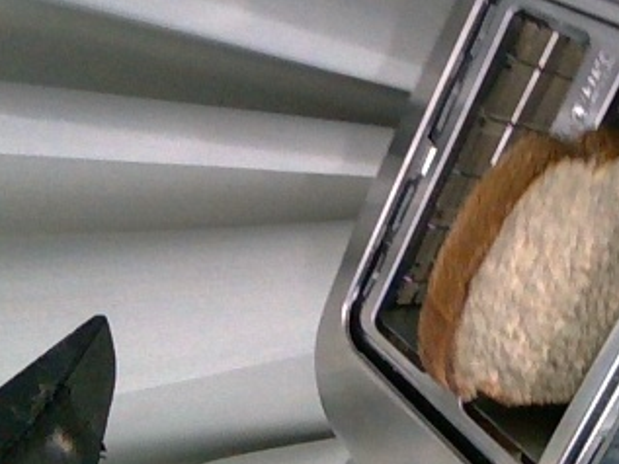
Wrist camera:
The range from the camera to point (41, 209) is 14 inches.
Along the camera's viewing axis, point (86, 137) is 12 inches out.
Measured point to point, point (391, 219) and point (223, 223) are 5 inches apart.
